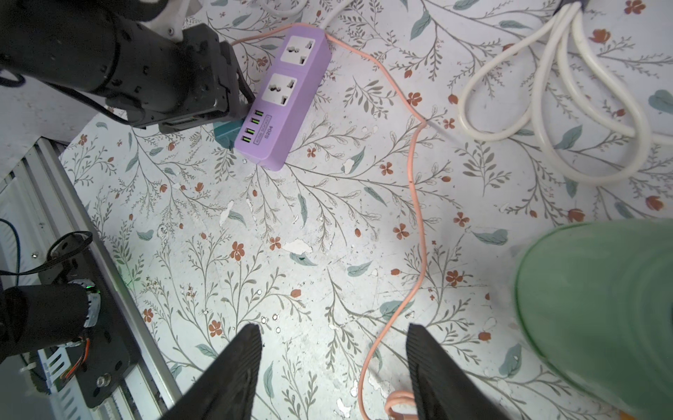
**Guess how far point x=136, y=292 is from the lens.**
28.6 cm

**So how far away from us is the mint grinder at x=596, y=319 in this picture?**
9.9 cm

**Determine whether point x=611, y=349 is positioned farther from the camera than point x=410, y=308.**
no

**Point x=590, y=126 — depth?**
21.0 cm

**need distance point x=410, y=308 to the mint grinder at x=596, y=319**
12.8 cm

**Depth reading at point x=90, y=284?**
28.5 cm

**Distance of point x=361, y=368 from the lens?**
21.0 cm

